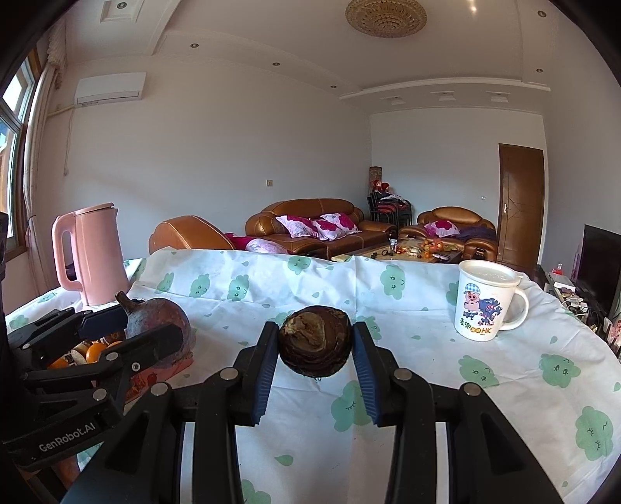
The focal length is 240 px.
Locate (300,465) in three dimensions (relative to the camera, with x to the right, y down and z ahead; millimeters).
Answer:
(-10, 149, 133)

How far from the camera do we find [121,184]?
5.492 ft

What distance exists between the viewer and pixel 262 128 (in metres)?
2.691

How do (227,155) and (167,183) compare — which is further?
(227,155)

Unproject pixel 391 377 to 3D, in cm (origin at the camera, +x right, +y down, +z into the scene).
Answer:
(2.8, 3.9, 7.5)

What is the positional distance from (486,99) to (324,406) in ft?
15.009

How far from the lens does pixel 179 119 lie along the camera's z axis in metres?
1.923

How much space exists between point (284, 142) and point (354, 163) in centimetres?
166.5

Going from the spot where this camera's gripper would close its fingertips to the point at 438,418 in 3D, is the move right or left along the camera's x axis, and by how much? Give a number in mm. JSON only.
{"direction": "right", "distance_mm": 41}

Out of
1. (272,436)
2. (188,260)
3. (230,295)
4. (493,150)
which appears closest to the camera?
(272,436)

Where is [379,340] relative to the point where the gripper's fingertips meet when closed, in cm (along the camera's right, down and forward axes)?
(8.4, 6.0, 16.5)

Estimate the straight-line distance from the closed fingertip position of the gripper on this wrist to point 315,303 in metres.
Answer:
0.270

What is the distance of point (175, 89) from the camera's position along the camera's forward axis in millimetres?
1749

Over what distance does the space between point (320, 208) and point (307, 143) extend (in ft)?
3.450

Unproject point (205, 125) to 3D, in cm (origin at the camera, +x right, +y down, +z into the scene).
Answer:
(-123.6, -161.5, 215.9)

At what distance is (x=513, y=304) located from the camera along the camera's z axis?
259mm

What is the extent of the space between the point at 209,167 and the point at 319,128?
1973 mm

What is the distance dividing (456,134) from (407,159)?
1121 mm

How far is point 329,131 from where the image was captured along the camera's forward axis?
352.8cm

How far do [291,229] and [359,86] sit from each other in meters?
2.833

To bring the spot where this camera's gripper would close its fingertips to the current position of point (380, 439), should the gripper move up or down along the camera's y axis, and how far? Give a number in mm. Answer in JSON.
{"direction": "down", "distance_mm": 101}

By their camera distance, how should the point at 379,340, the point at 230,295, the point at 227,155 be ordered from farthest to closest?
1. the point at 227,155
2. the point at 230,295
3. the point at 379,340

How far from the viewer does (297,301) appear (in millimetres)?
399

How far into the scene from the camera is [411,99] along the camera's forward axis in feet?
10.395

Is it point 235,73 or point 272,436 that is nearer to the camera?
point 272,436

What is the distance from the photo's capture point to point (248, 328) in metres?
0.329

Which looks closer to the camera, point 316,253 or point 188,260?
point 188,260
